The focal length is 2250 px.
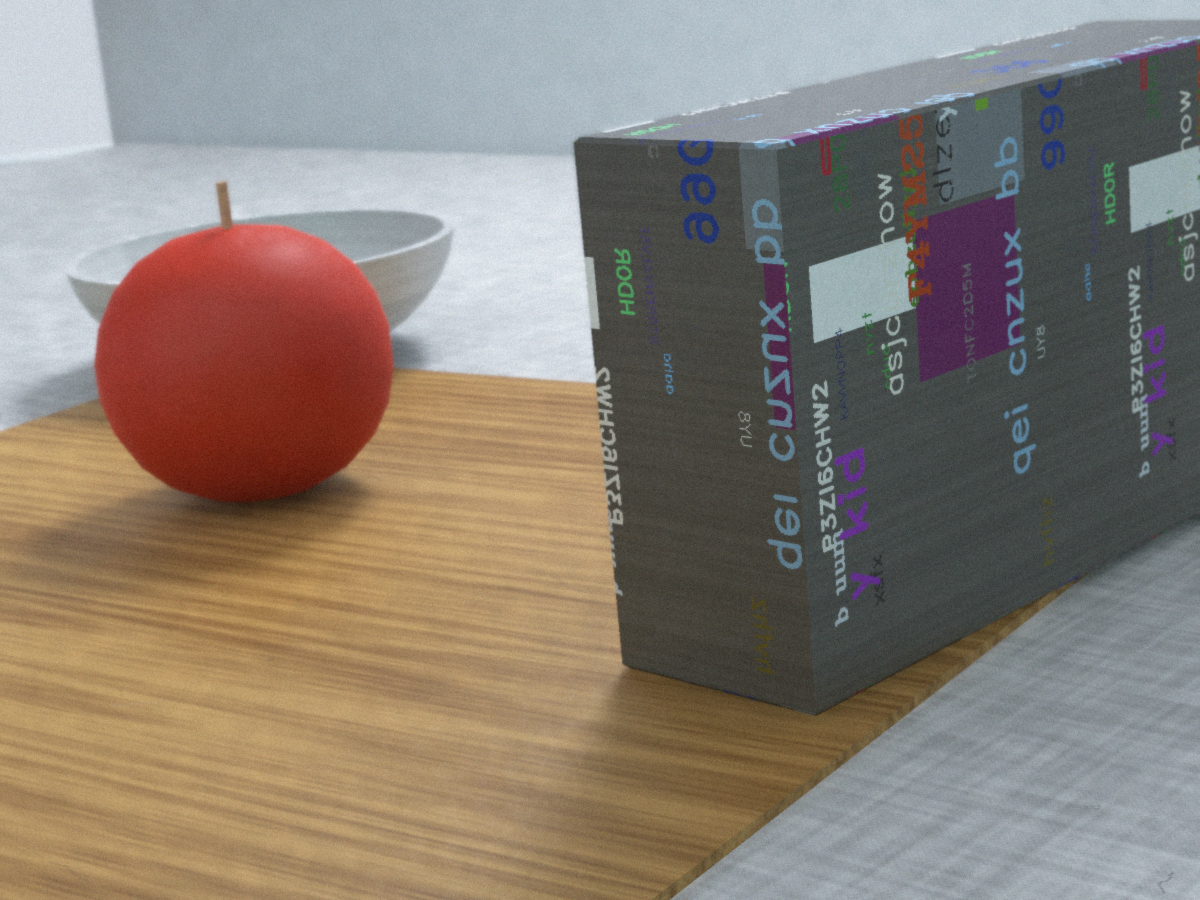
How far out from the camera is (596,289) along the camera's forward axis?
359 mm

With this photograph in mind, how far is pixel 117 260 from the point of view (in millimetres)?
658

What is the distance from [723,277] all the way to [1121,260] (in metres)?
0.09

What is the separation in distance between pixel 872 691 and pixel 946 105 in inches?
3.68

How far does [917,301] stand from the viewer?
1.164ft

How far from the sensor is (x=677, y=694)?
0.36 meters

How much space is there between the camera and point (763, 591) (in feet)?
1.15

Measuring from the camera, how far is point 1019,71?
0.38m

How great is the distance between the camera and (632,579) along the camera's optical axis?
1.215ft

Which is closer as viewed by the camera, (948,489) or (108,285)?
(948,489)

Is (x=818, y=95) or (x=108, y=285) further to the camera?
(x=108, y=285)

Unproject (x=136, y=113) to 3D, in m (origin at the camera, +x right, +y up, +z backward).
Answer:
(-0.248, 0.180, -1.204)

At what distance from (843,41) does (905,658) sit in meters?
0.57

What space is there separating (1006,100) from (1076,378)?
0.05 m

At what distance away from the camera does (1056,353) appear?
1.264ft

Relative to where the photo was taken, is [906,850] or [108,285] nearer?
[906,850]

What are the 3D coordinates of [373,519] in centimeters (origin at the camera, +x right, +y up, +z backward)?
(-4.8, -1.5, -47.6)
